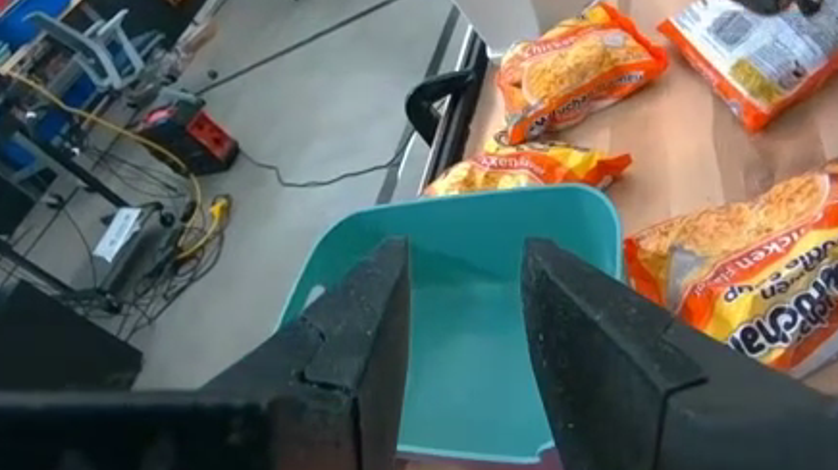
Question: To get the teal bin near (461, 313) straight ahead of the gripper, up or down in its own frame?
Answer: down

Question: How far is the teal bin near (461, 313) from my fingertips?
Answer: 325 mm

